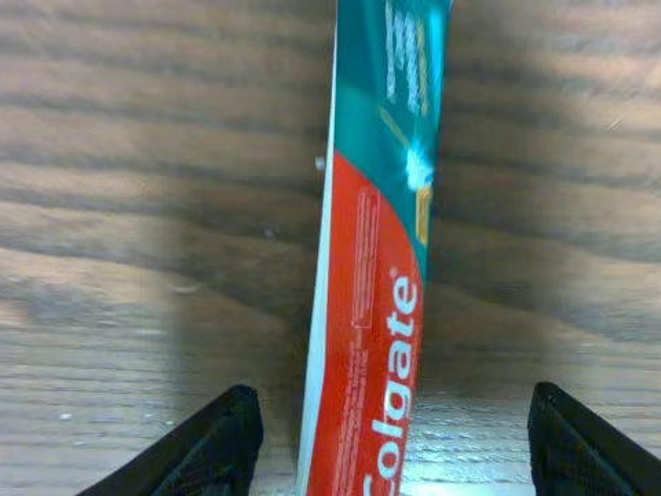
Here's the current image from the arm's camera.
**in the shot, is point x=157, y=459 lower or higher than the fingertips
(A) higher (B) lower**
(B)

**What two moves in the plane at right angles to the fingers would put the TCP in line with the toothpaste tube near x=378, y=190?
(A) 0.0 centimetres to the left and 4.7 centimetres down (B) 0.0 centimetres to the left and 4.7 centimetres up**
(B)

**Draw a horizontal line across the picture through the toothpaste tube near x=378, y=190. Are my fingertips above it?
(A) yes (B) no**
(B)

